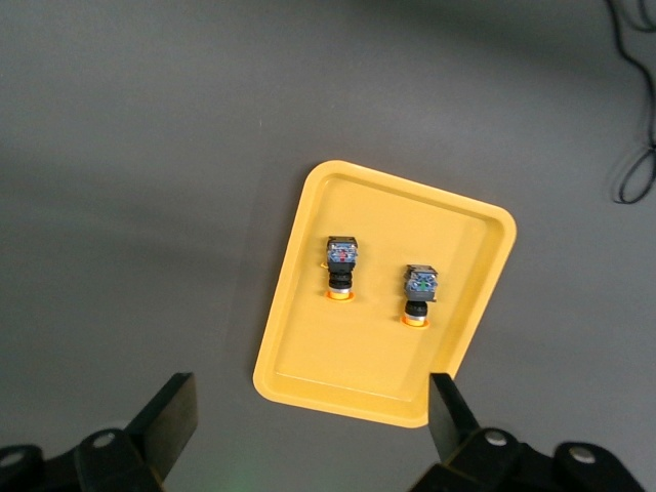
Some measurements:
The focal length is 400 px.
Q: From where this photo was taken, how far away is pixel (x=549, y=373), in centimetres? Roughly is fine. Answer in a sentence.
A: The camera sees pixel (x=549, y=373) at a depth of 58 cm.
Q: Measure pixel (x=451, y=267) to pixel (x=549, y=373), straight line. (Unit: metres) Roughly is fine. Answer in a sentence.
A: Measured in 3D, the distance from pixel (x=451, y=267) to pixel (x=549, y=373) is 0.24 m.
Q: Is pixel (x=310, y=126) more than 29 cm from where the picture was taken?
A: yes
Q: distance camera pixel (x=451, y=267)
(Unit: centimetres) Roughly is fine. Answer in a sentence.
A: The distance from the camera to pixel (x=451, y=267) is 52 cm.
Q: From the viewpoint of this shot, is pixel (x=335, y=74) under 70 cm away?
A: yes
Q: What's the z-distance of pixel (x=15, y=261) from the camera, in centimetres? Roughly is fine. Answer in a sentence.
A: The distance between the lens and pixel (x=15, y=261) is 49 cm.
